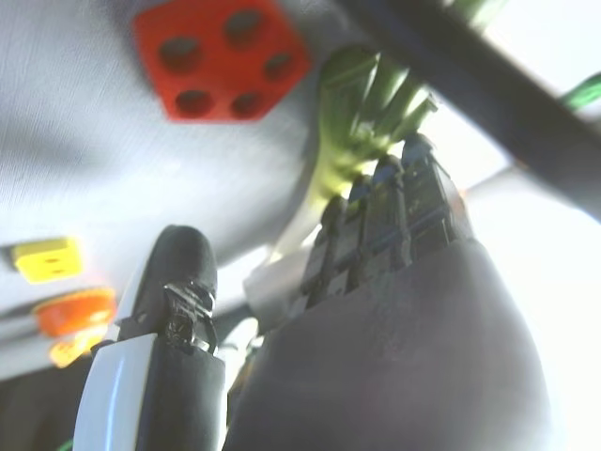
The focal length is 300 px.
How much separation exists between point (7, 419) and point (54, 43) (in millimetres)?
823

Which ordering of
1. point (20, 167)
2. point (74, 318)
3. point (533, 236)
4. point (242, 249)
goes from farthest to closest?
1. point (533, 236)
2. point (242, 249)
3. point (74, 318)
4. point (20, 167)

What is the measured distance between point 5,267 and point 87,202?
0.081m

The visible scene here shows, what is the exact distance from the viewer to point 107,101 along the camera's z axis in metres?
0.095

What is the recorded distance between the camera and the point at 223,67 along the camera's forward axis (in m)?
0.090

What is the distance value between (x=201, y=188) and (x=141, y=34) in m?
0.099

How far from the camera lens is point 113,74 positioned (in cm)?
8.7

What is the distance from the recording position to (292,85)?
10.6 centimetres

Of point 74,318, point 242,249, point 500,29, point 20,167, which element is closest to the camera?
point 20,167

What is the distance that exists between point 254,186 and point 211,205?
30mm

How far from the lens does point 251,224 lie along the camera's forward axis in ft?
0.826

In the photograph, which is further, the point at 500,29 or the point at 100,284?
the point at 100,284

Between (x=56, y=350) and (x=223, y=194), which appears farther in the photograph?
(x=56, y=350)

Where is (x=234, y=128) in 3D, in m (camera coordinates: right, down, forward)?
(-0.036, -0.045, 0.131)

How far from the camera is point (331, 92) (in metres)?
0.111

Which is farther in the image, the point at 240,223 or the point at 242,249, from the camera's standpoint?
the point at 242,249

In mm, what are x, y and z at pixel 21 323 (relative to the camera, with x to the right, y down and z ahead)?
(-268, 81, 268)

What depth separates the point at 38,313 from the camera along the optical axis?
236 millimetres

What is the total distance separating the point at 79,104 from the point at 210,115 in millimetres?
39

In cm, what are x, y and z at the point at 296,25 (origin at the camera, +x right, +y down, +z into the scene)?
(-0.7, -6.5, 9.4)

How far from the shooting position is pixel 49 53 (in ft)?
0.246

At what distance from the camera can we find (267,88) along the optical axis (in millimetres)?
104
